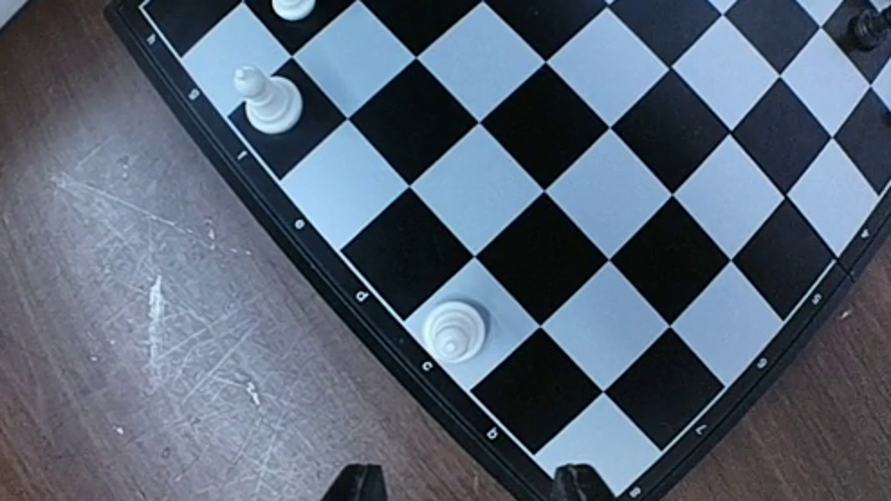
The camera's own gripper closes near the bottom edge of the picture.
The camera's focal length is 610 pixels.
**How far are the gripper fingertips from the white pawn at x=275, y=103? Report lengths in m. Reply in plain English.**
The Euclidean distance from the gripper fingertips to the white pawn at x=275, y=103 is 0.143 metres.

**Tell me how the hand must move, in its own frame, to be at the board at x=596, y=125. Report lengths in m. Reply in plain English.**
In the end effector's own frame, reaching the board at x=596, y=125 takes a move of 0.045 metres right, 0.019 metres up and 0.131 metres forward.

